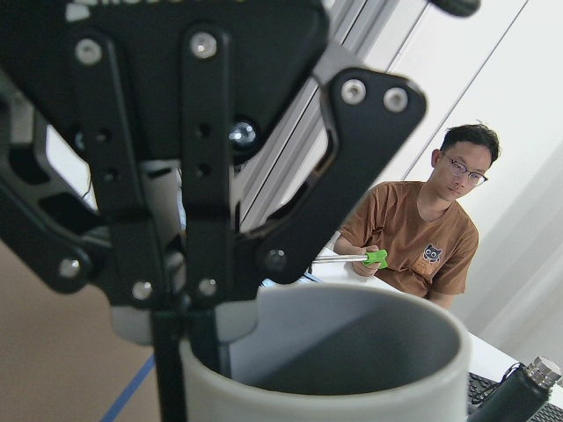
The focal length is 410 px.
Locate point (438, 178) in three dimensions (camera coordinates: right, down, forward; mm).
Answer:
(548, -108, 1430)

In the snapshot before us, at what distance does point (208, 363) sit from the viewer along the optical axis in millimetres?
111

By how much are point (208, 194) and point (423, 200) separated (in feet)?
4.94

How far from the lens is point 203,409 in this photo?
10.3 cm

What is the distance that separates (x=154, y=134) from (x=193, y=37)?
0.03 m

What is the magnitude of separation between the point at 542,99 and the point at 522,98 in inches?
4.11

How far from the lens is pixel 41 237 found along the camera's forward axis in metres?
0.11

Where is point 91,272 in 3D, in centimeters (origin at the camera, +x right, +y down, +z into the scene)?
(-5.2, 1.7, 11.2)

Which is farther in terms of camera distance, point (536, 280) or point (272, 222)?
point (536, 280)

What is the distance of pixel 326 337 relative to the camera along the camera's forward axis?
16.1cm

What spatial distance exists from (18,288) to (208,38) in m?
0.48

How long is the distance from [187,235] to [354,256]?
1.06 meters

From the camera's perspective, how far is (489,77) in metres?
2.18

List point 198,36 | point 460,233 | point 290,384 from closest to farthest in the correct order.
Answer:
point 198,36, point 290,384, point 460,233

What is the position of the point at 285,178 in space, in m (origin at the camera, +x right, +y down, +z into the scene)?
(0.004, -0.040, 0.516)

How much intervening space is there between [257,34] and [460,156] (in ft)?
4.66

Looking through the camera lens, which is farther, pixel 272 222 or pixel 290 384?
pixel 290 384

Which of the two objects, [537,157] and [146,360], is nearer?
[146,360]

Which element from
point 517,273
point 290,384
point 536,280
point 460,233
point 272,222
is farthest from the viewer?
point 517,273

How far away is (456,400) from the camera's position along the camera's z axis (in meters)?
0.11

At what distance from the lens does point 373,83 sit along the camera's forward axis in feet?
0.31

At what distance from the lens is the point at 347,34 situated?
0.45 m

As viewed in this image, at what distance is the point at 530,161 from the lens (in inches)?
89.31
